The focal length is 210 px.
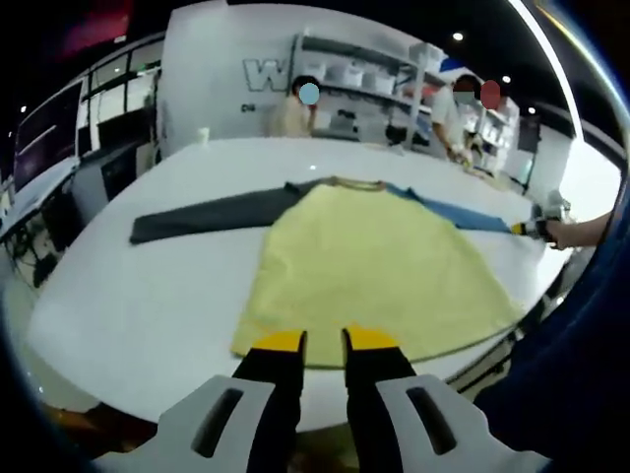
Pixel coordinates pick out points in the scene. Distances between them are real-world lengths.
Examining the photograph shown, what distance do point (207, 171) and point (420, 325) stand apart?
0.607m

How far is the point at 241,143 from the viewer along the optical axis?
899mm

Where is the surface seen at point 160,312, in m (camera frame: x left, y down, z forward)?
(0.168, 0.079, 0.163)

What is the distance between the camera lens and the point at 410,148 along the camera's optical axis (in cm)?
241.1

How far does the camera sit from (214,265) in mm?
235

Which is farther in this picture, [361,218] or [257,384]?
[361,218]

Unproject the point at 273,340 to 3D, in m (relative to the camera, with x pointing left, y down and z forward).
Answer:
(0.023, 0.050, 0.091)

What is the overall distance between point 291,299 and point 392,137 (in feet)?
9.291

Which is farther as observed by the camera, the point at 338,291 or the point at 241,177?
the point at 241,177

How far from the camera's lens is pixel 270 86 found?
2.174m

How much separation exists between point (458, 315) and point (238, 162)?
2.237ft

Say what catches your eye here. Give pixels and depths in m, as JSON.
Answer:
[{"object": "spread garment", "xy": [369, 261], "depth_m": 0.268}]

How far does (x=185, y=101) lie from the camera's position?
1.845 metres

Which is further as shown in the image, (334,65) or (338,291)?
(334,65)

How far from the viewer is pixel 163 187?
16.42 inches

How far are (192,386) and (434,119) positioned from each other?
6.301ft

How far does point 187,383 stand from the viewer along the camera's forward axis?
11.5 centimetres

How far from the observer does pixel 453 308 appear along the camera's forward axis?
0.210 metres
